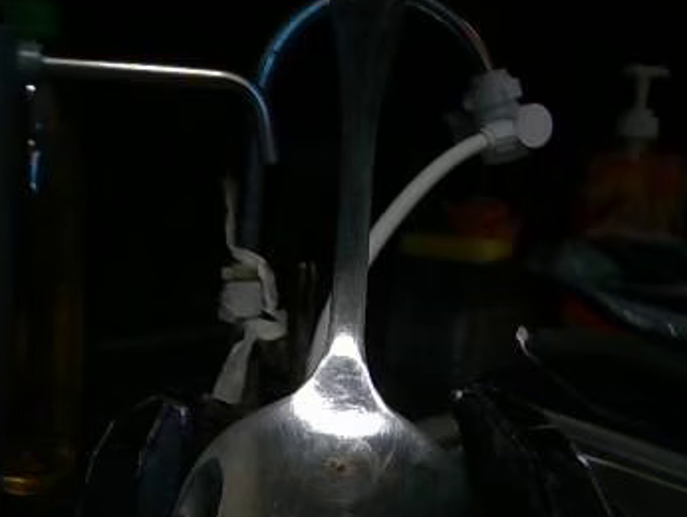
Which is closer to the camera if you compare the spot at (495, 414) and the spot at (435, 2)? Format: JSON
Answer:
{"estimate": "spot at (495, 414)"}
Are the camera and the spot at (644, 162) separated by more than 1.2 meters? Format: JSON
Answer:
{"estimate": false}
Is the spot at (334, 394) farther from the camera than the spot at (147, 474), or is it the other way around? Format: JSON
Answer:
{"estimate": "spot at (334, 394)"}
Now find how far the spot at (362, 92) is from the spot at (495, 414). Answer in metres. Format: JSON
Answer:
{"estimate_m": 0.051}
